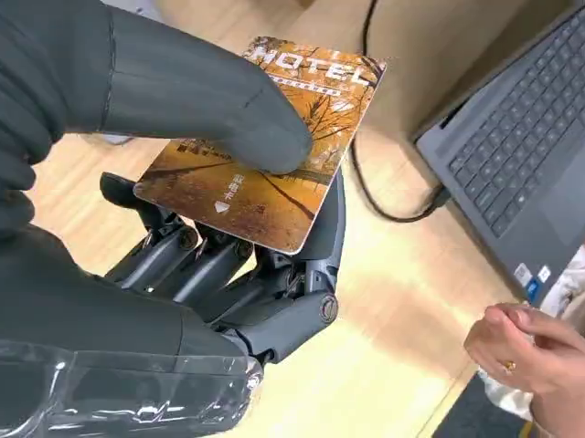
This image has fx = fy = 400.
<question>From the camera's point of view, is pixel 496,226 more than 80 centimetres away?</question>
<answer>no</answer>
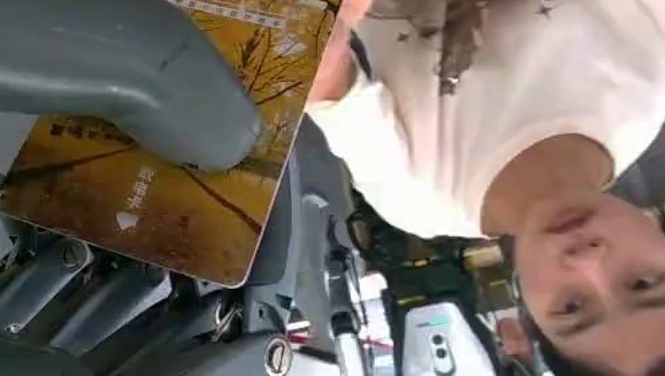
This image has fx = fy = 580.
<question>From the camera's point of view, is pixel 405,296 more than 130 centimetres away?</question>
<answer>yes</answer>
